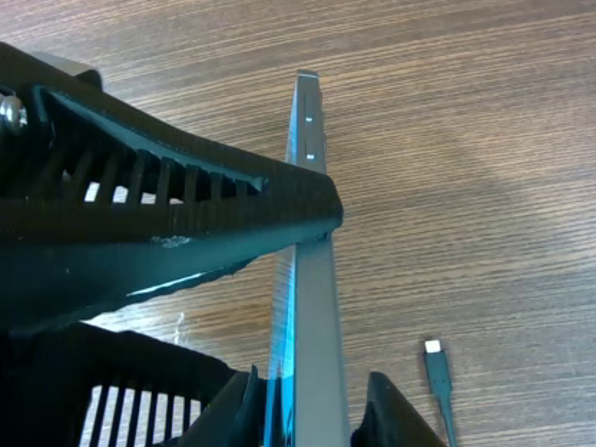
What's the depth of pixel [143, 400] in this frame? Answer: roughly 0.143 metres
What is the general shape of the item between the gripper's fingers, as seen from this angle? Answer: Long, thin and flat-sided
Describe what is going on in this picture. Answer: A black gripper with slatted fingers reaches in from the left around a thin grey device that looks like a phone seen edge-on, with a bluish glow along one side. Below is a brown wood-grain surface. A dark cable with a light-coloured tip lies at the lower right.
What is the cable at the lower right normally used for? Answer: It is normally used to charge a device or transfer data.
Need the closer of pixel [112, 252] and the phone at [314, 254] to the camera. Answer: pixel [112, 252]
